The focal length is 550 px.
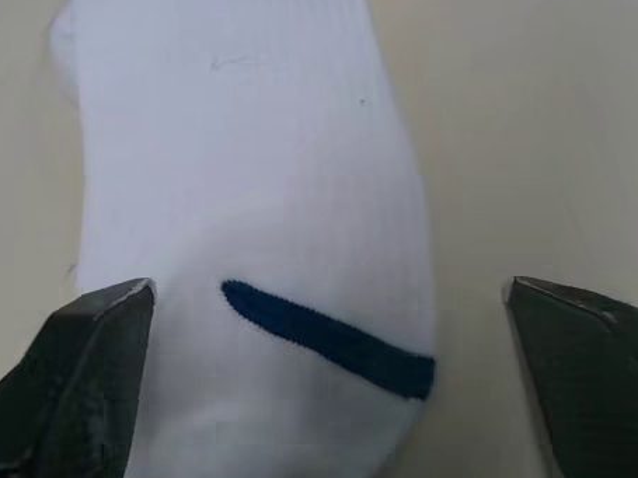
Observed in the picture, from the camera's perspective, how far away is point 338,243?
106 millimetres

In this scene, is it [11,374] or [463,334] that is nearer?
[11,374]

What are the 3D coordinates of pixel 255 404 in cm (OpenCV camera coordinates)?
(-1.1, 2.8, 9.4)

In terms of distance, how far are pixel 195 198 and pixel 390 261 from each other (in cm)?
4.2

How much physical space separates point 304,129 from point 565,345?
0.067 metres

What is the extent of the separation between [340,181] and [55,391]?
0.227 ft

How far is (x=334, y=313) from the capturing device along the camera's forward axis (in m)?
0.099

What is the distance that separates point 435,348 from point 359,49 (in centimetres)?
7.4

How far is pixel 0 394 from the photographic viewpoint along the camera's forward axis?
0.199 ft

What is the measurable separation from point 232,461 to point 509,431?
47mm

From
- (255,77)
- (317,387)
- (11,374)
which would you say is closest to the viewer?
(11,374)

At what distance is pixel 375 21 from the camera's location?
0.464 feet

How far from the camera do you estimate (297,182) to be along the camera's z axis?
0.112 metres

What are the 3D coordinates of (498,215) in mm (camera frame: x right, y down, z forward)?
(36, -5, 114)

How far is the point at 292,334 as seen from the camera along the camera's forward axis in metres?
0.098

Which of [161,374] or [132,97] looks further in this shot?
[132,97]

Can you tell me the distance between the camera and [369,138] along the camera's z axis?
120mm

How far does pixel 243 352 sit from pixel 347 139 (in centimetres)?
5.1

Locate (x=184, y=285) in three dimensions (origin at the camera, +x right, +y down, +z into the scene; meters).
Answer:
(-0.026, 0.009, 0.105)

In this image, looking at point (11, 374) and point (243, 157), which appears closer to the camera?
point (11, 374)

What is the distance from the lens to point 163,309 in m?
0.103

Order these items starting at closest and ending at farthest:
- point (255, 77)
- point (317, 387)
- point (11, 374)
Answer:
point (11, 374), point (317, 387), point (255, 77)

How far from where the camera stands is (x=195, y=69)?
5.22 inches
